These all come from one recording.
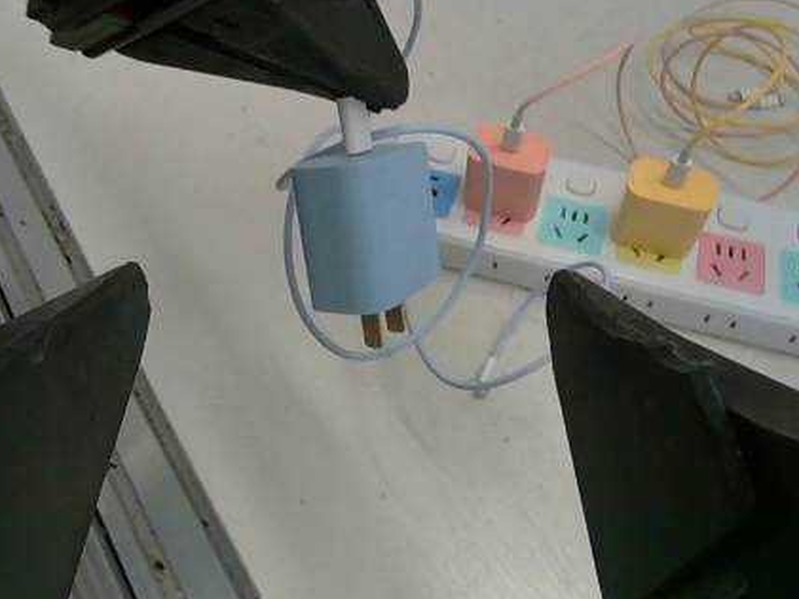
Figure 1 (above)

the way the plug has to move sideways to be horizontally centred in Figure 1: left.
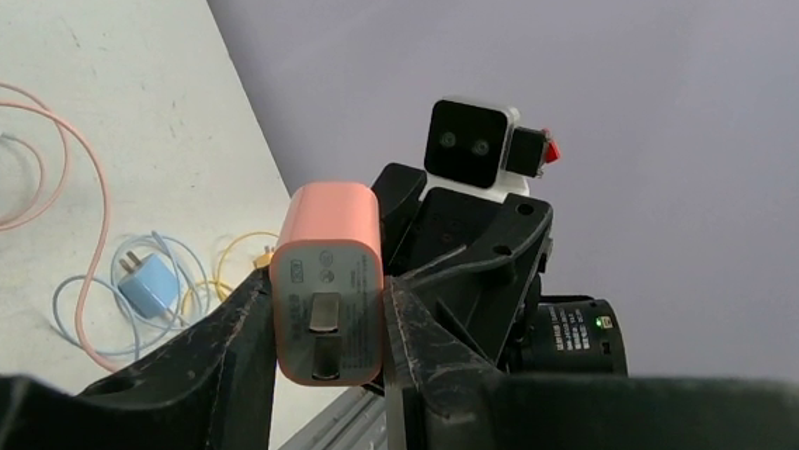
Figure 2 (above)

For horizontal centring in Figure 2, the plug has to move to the right.
